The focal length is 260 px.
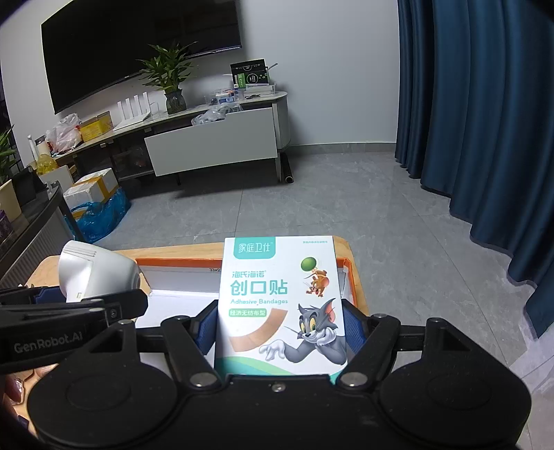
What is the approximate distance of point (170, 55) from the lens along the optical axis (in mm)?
944

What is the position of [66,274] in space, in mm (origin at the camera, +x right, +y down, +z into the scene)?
(-142, 20, 129)

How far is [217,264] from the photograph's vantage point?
0.811 feet

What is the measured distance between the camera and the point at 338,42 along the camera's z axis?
110.2 cm

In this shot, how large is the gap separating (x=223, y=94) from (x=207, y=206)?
565 mm

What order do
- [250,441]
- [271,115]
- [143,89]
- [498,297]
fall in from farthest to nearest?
[143,89], [271,115], [498,297], [250,441]

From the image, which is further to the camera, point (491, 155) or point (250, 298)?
point (491, 155)

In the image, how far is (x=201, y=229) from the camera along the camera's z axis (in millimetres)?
1060

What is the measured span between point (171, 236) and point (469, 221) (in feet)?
4.318

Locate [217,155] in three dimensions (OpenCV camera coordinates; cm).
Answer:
(-27.5, -39.8, 109.7)

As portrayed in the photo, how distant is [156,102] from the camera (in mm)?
1281

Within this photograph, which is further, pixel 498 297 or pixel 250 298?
pixel 498 297

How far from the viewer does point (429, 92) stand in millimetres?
953

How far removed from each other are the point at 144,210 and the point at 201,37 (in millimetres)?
1019

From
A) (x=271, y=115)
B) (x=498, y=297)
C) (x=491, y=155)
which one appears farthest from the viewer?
(x=271, y=115)

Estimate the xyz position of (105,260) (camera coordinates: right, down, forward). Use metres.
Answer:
(-0.116, 0.011, 0.146)

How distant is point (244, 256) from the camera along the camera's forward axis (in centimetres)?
14.3

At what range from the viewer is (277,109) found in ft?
3.501

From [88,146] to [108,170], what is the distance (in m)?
0.215

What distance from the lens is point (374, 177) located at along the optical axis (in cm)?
130.4

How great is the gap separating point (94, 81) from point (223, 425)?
1.895m

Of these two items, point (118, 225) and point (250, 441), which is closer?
point (250, 441)

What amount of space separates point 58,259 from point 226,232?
702 millimetres
